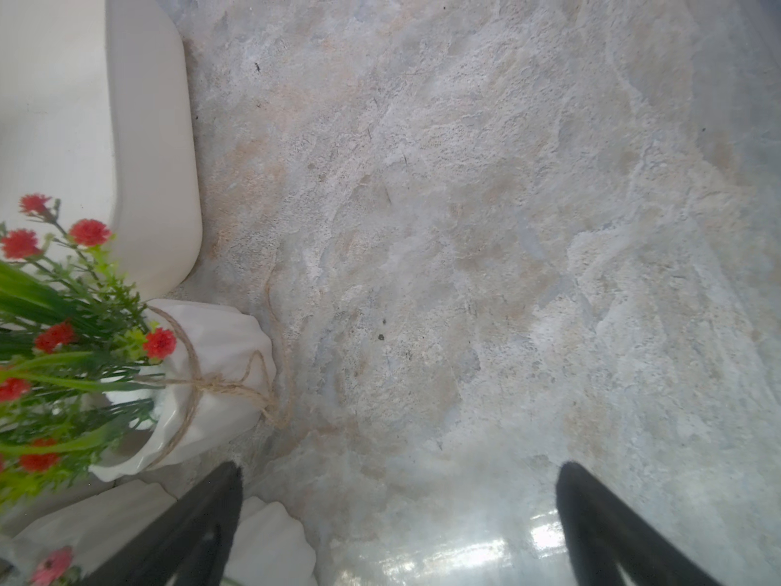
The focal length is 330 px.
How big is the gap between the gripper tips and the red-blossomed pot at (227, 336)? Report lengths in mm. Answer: 169 mm
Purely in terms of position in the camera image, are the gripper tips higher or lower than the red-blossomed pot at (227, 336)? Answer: lower
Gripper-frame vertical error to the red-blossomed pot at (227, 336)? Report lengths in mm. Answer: down 32 mm
